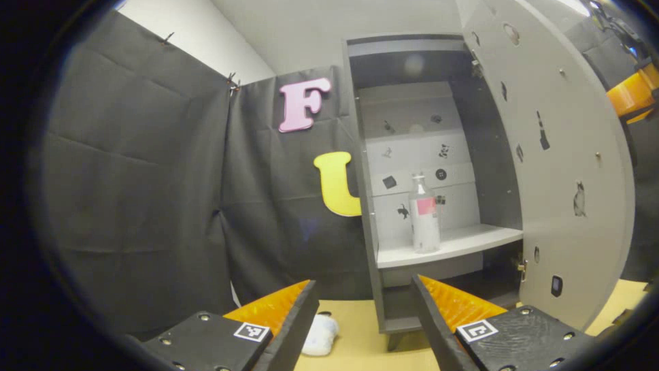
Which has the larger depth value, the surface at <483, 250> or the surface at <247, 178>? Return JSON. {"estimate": "surface at <247, 178>"}
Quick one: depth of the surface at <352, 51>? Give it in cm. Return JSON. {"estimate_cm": 49.7}
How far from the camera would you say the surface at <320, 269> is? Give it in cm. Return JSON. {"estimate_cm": 91.7}
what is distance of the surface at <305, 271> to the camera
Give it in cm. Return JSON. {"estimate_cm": 93.2}
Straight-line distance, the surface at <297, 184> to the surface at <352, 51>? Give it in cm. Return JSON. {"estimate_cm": 66.6}
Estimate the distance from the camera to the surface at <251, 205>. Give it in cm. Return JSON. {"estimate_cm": 99.8}
